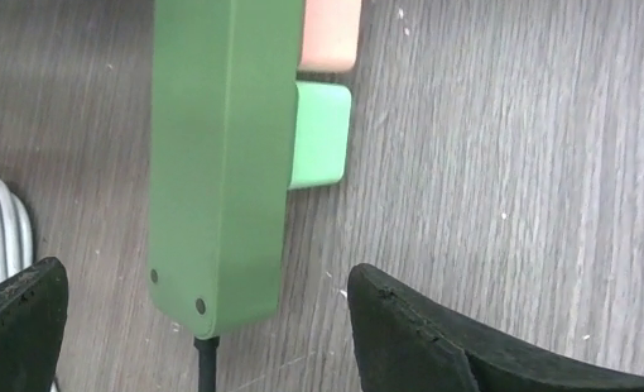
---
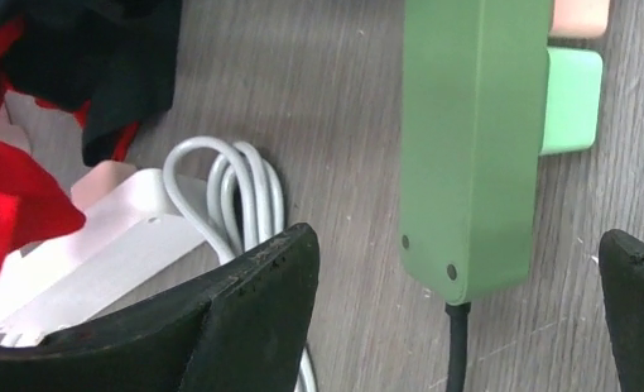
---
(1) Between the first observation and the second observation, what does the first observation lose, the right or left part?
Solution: Left.
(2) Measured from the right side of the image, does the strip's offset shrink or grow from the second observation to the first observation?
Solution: Grow.
